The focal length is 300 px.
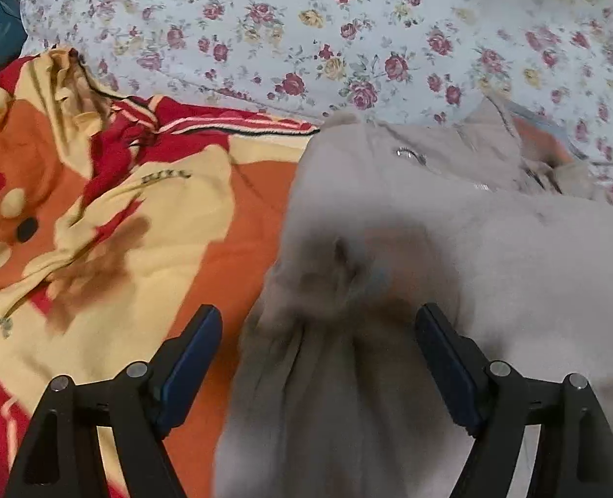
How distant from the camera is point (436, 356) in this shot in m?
0.090

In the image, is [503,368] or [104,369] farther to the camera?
[104,369]

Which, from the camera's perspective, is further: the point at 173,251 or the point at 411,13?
the point at 411,13

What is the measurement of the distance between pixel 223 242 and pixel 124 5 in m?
0.387

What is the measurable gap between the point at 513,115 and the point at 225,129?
1.042 ft

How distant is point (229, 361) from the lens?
157 mm

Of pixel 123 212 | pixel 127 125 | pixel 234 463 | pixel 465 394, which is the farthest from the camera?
pixel 127 125

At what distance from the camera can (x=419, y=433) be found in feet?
0.399

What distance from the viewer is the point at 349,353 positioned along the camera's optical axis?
14.8cm

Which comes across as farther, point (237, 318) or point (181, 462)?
point (237, 318)

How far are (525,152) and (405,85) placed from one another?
0.157 meters

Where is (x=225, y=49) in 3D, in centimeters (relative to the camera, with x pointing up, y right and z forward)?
(22.3, -9.4, 27.7)

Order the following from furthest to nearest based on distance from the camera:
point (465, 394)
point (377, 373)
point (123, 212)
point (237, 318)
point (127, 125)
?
point (127, 125), point (123, 212), point (237, 318), point (377, 373), point (465, 394)

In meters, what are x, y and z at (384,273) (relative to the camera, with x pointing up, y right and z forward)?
(-0.015, 0.045, 0.170)

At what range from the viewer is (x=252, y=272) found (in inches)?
7.46

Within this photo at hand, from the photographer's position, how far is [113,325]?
162 millimetres

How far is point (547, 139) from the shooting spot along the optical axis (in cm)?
24.2

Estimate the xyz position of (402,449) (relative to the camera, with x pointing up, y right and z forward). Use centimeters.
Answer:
(-9.9, 4.5, 11.8)

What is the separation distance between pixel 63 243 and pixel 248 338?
18.3 cm

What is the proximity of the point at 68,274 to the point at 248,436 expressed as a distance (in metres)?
0.187

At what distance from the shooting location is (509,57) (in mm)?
229

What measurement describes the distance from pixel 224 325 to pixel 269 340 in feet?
0.110

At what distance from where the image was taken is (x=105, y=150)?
0.926 ft
